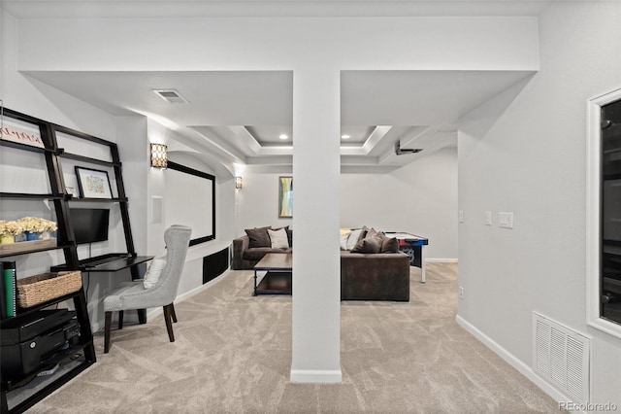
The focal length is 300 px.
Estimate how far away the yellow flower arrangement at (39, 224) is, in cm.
219.4
